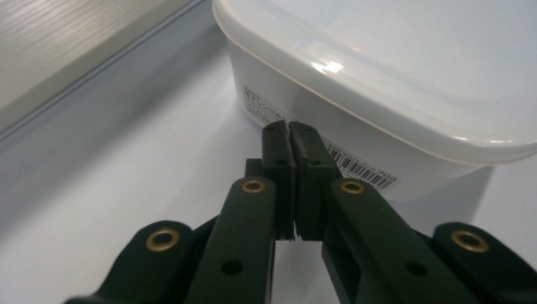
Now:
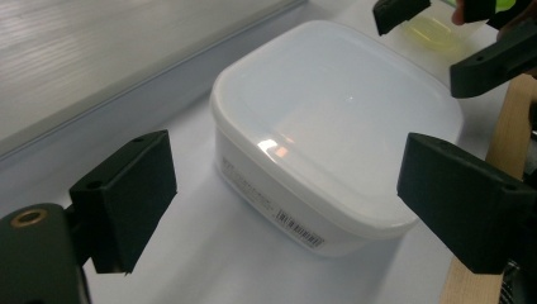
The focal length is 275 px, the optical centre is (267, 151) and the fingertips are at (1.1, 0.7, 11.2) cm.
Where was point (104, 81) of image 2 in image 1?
[109, 28]
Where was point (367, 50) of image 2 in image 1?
out of view
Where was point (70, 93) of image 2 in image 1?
[73, 46]
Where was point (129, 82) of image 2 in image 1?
[139, 28]
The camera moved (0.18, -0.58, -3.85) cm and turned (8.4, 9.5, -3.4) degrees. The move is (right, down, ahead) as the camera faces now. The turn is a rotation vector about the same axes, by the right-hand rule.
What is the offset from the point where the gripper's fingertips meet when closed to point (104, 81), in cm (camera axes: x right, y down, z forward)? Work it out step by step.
Same point in image 1: (109, 28)
Lens distortion: small
With the camera's turn undone = (109, 28) rotated by (-8.4, -9.5, 3.4) degrees = (61, 52)
Disparity in x = 61 − 104 = -43 px
Pixels from centre = 61 − 267 = -206 px
Depth = (focal length × move right − pixels from centre × move ahead) / disparity = (275 × 0.18 − (-206) × (-3.85)) / (-43) = (49.5 − 793.1) / (-43) = -743.6 / (-43) = 17.3 cm
Right of the camera = (x − centre x) × depth / focal length = (104 − 267) × 17.3 / 275 = -10.3 cm
Down from the camera = (y − centre y) × depth / focal length = (81 − 151) × 17.3 / 275 = -4.4 cm
Offset = (right, down, depth) − fingertips = (-10.3, -4.4, 17.3) − (1.1, 0.7, 11.2) = (-11.4, -5.1, 6.1) cm
Between the fingers? no
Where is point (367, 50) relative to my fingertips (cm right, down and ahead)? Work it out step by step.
Same point in image 1: out of view, so can't triangulate
Depth ≈ 17.4 cm
Right of the camera = (x − centre x) × depth / focal length = (367 − 267) × 17.4 / 275 = 6.3 cm
Down from the camera = (y − centre y) × depth / focal length = (50 − 151) × 17.4 / 275 = -6.4 cm
Offset = (right, down, depth) − fingertips = (6.3, -6.4, 17.4) − (1.1, 0.7, 11.2) = (5.2, -7.1, 6.2) cm
Between the fingers? no
